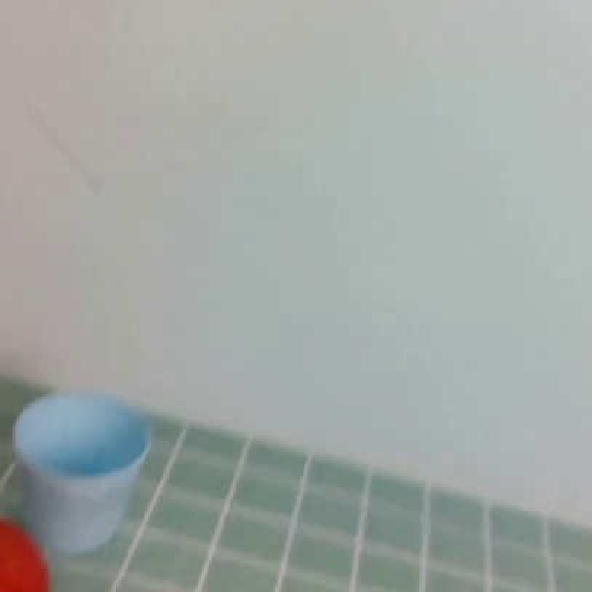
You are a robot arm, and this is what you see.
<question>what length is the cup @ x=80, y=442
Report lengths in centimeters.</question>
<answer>approx. 9.8 cm</answer>
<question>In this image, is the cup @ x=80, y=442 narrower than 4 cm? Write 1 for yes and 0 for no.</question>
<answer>0</answer>
